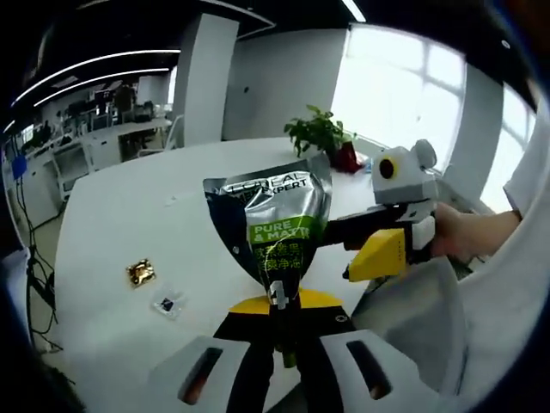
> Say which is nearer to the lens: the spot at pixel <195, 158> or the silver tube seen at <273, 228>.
The silver tube seen at <273, 228>
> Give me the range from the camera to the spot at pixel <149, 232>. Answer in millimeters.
394 mm
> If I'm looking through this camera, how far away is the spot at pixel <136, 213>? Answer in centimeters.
44.0 cm
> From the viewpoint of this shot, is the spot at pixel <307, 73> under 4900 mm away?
Yes
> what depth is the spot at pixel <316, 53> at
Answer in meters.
1.998 m
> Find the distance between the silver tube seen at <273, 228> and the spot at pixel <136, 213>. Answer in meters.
0.551 m
